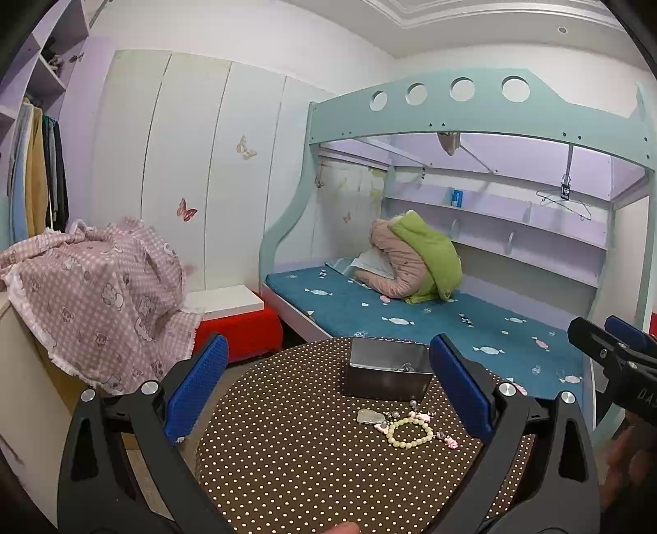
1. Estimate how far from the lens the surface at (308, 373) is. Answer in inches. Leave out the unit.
17
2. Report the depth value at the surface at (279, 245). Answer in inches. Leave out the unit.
68
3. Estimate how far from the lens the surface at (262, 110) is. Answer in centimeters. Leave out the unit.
135
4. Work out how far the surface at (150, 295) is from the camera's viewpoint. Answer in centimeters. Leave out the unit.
76
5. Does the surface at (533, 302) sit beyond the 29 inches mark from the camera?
Yes.
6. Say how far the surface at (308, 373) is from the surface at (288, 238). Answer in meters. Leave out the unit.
1.38
